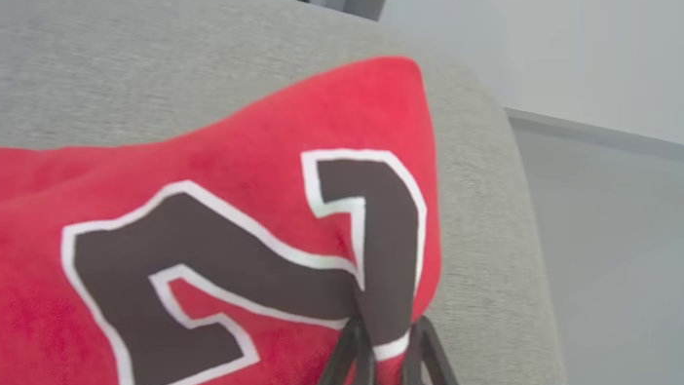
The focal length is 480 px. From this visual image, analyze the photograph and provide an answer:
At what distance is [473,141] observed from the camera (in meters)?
0.333

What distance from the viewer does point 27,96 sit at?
242mm

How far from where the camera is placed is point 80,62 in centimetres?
26.2

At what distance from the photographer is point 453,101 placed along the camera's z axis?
0.353 metres

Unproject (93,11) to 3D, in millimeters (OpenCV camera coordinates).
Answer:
(-136, -99, 284)

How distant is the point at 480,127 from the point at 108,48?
23.7cm

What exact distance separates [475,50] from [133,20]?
1.618 feet

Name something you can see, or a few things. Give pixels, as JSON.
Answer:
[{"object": "garment", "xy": [52, 321]}]

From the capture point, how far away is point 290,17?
33.9cm

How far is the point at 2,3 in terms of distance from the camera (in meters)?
0.270

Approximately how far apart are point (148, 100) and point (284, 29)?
109mm

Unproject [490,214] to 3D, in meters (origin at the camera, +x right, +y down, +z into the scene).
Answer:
(0.092, 0.014, 0.290)

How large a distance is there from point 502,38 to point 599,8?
12.2 cm

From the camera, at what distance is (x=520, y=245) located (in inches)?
10.85

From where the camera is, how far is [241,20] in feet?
1.047
